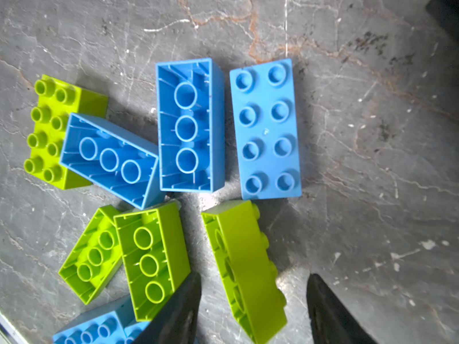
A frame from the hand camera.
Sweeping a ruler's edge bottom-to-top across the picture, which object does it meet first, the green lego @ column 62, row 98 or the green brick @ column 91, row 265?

the green brick

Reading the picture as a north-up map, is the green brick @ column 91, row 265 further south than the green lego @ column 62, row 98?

yes

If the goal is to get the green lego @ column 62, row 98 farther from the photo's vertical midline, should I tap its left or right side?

right

